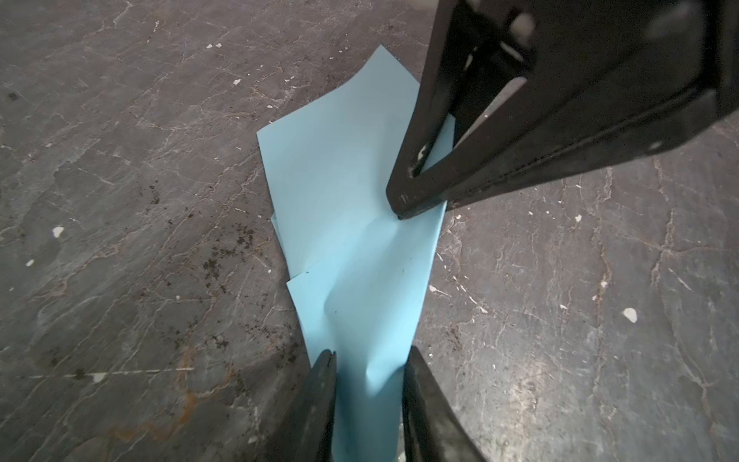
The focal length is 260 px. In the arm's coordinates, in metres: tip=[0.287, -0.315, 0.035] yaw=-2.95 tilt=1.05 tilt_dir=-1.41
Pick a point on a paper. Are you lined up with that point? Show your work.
Paper: pixel (351, 200)
Spot straight below the gripper: (367, 367)
Offset right in the picture ~ -0.008 m
Offset up in the picture ~ 0.075 m
Picture right, in the arm's axes = (cos(yaw), sin(yaw)) = (cos(-2.95), sin(-2.95)) = (-0.982, -0.190)
Picture up, in the arm's axes = (-sin(yaw), cos(yaw)) = (0.190, -0.982)
Move = offset right * picture right + offset up * picture up = -0.008 * (-0.982, -0.190) + 0.075 * (0.190, -0.982) = (0.022, -0.072) m
Goal = tip + move = (0.287, -0.315) + (0.022, -0.072) = (0.309, -0.387) m
Distance to move = sqrt(0.022**2 + (-0.072)**2) = 0.075 m
Lined up (within 0.02 m)? 0.075 >= 0.02, so no
